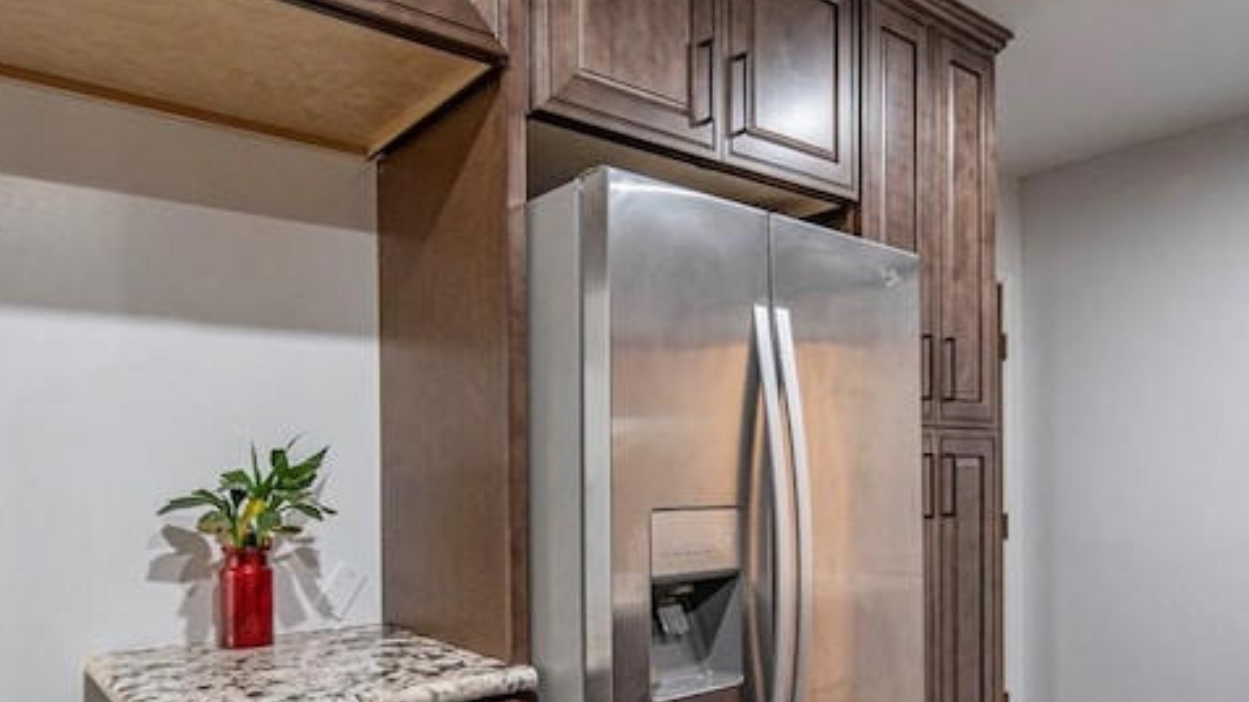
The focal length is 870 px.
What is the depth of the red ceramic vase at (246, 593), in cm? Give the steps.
Edges: (246, 547), (246, 649)
True size ≈ 19.5 cm
Size in the image = 649 - 547 = 102 px
Distance from the camera = focal length * true size / size in the image = 870 * 19.5 / 102 = 166.3 cm
